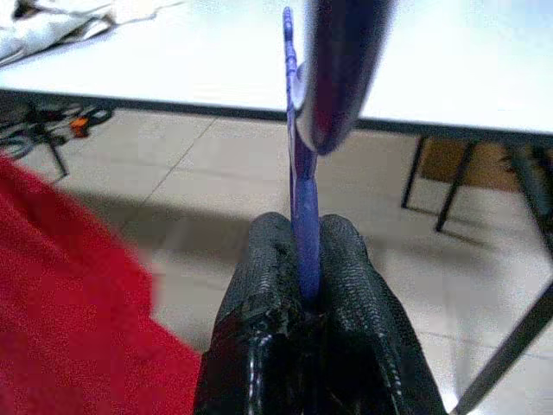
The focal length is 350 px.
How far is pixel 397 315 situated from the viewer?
6.1 cm

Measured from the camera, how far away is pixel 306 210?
0.069 meters

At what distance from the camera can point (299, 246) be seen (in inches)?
2.75

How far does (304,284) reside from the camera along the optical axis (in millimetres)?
68

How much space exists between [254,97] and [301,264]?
1.094 feet

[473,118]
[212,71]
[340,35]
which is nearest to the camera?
[340,35]

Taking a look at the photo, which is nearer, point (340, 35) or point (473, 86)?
point (340, 35)

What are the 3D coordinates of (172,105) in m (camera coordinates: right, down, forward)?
(-0.121, -0.112, 0.402)

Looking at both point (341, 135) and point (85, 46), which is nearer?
point (341, 135)

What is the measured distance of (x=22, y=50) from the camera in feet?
1.713

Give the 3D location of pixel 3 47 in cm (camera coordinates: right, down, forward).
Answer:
(-39.4, -22.5, 50.2)

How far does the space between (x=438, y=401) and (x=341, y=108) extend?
1.86 inches

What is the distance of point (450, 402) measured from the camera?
0.769 meters

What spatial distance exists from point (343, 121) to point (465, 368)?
3.175 ft

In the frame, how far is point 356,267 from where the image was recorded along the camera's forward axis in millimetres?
69

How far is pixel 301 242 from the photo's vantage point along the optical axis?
70mm

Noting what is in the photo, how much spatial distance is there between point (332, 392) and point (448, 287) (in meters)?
1.056
